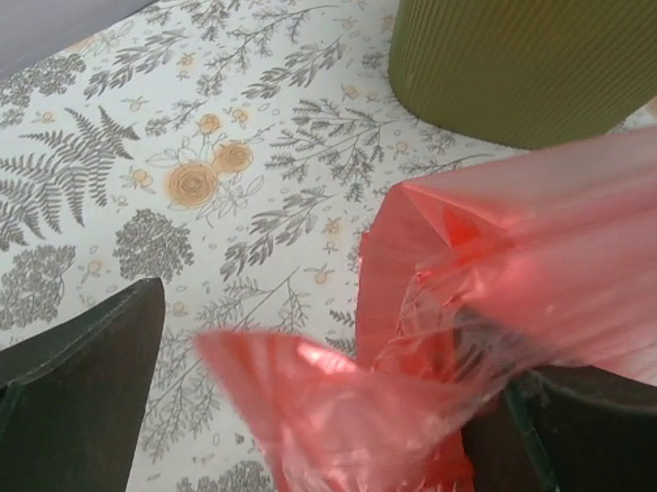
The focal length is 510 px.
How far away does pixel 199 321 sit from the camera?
368 mm

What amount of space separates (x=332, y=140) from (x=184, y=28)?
6.95 inches

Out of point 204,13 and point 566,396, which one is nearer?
point 566,396

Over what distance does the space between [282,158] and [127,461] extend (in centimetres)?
32.5

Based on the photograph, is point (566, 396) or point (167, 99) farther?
point (167, 99)

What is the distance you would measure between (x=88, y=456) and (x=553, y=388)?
8.3cm

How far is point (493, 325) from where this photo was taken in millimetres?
107

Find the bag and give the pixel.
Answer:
(335, 430)

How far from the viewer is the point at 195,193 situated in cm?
40.1

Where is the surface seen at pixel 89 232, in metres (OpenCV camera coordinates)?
(-0.184, -0.010, 0.382)

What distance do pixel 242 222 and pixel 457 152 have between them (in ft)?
0.63

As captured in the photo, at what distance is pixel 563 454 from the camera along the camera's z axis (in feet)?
0.23

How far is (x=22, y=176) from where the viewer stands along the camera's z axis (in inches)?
15.39

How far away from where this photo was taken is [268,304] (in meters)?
0.38

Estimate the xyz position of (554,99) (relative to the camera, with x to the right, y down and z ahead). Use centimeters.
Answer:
(16.3, -10.6, 37.7)

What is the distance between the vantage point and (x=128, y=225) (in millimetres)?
387

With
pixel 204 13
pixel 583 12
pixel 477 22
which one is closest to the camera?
pixel 583 12

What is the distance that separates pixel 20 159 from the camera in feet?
1.30
